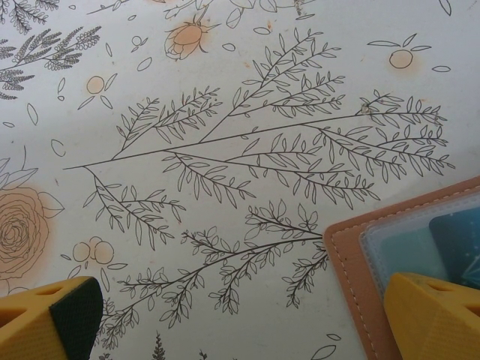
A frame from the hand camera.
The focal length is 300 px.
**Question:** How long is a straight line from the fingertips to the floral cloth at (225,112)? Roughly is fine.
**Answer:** The gap from the gripper tips to the floral cloth at (225,112) is around 7 centimetres.

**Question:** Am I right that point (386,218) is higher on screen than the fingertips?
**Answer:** Yes.

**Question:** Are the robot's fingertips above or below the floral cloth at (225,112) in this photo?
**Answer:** In the photo, the robot's fingertips are below the floral cloth at (225,112).

